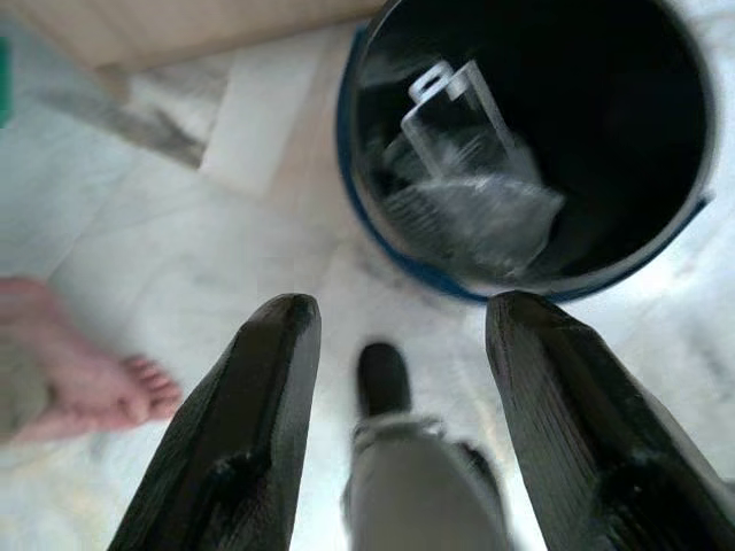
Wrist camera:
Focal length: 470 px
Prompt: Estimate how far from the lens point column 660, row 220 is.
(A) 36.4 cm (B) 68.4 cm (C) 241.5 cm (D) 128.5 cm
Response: (A)

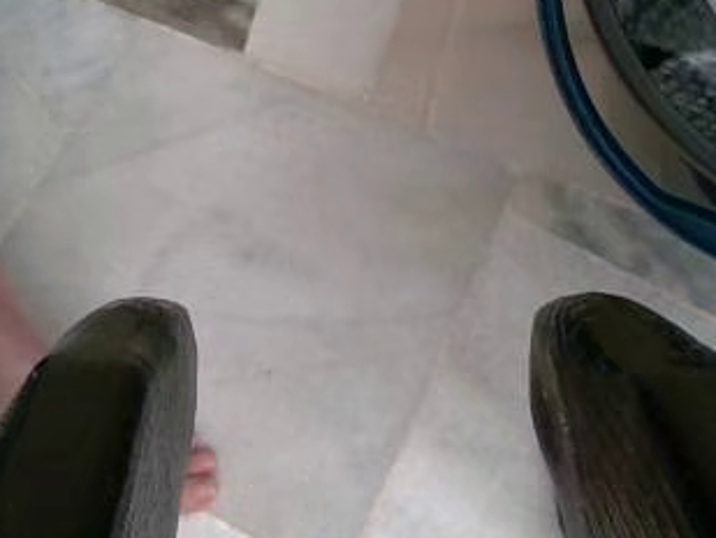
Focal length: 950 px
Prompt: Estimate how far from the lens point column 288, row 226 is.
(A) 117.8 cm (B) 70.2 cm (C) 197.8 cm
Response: (B)

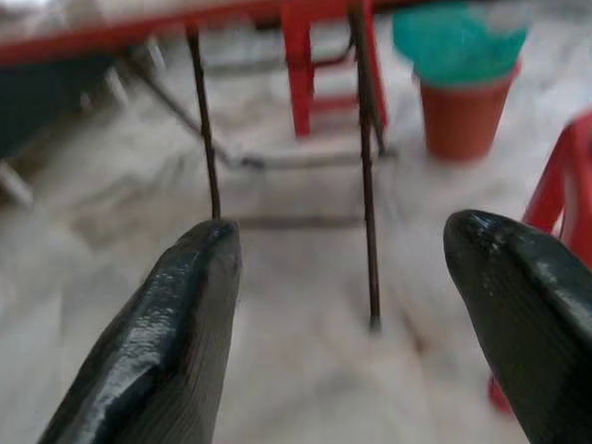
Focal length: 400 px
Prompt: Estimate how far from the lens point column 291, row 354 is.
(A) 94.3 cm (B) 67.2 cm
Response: (A)

